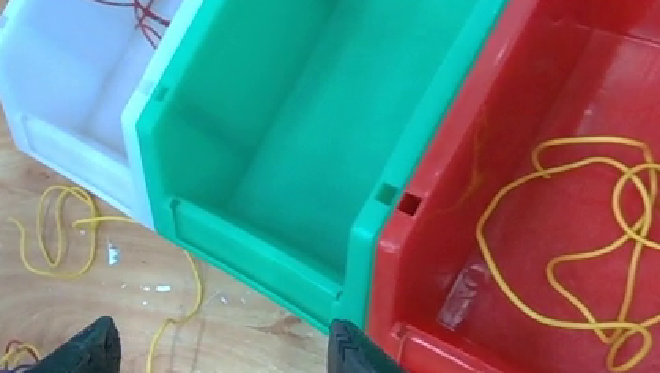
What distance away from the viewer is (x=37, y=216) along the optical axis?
1.313 feet

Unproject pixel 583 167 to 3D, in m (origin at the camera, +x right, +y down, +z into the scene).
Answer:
(0.102, -0.007, 0.290)

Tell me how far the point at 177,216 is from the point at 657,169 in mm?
200

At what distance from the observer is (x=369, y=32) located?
348 millimetres

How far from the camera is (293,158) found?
0.342 m

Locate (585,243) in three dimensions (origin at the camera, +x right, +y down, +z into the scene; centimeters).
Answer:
(10.0, 2.3, 28.0)

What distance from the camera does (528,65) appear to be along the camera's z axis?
10.03 inches

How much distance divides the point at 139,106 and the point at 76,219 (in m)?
0.132

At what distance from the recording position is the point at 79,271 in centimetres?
37.5

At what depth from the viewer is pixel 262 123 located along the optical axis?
34.5cm

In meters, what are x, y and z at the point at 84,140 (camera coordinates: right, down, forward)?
(-0.129, -0.024, 0.347)

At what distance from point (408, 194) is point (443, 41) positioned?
0.407 feet

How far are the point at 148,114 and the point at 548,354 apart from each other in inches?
7.48

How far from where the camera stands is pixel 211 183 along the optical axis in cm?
32.8

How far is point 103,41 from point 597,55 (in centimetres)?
26.2

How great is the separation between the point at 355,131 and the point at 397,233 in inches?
4.52

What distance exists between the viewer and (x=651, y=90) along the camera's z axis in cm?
29.1

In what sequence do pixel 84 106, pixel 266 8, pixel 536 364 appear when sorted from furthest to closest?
pixel 84 106, pixel 266 8, pixel 536 364

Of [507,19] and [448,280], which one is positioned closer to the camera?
[507,19]

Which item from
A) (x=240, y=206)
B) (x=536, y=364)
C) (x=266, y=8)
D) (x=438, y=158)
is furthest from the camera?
(x=240, y=206)

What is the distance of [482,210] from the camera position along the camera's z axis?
11.13 inches

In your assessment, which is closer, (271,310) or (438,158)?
(438,158)

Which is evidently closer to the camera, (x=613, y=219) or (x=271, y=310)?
(x=613, y=219)
